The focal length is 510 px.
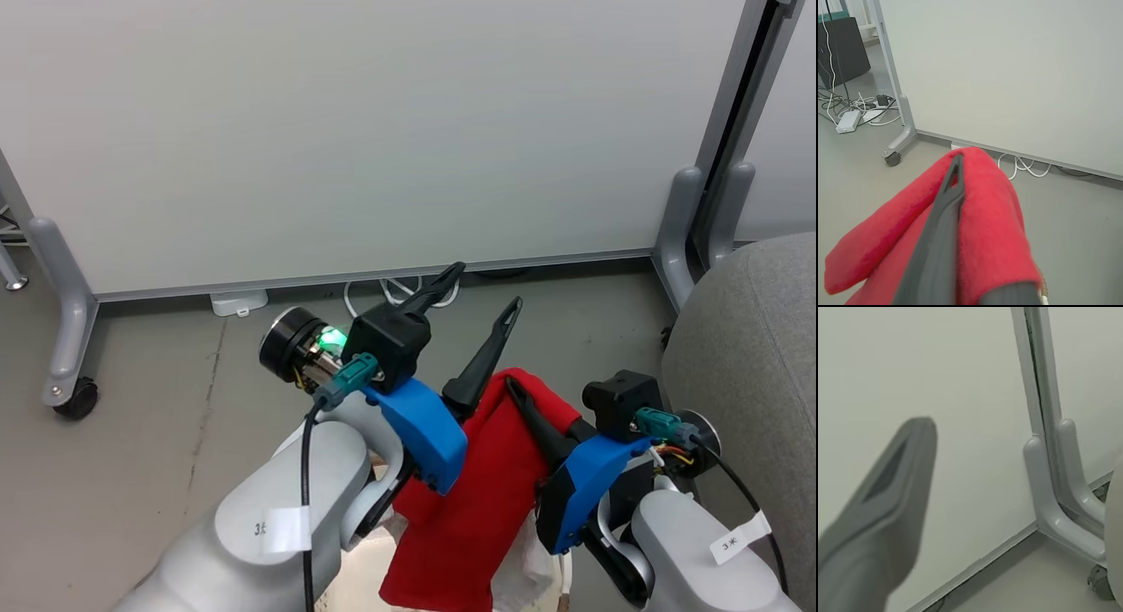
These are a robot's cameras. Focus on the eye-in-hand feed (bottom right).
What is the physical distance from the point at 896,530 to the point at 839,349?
0.595 meters

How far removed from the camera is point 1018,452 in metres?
0.861

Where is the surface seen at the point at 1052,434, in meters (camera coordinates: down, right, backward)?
(-0.045, 0.147, -0.895)

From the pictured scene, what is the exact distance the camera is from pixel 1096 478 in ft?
3.279

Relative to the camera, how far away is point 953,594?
944mm

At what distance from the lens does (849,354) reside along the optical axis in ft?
2.137

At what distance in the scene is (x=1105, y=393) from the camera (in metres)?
0.938

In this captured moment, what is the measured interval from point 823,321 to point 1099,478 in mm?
613

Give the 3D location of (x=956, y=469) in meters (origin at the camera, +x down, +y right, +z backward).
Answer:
(0.014, -0.018, -0.803)

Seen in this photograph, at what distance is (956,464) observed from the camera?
800mm

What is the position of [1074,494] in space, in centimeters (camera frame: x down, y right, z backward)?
(6.6, 19.7, -95.3)

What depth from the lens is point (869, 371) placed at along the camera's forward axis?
674mm

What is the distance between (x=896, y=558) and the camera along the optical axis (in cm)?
8.6

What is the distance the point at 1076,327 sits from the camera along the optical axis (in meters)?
0.840
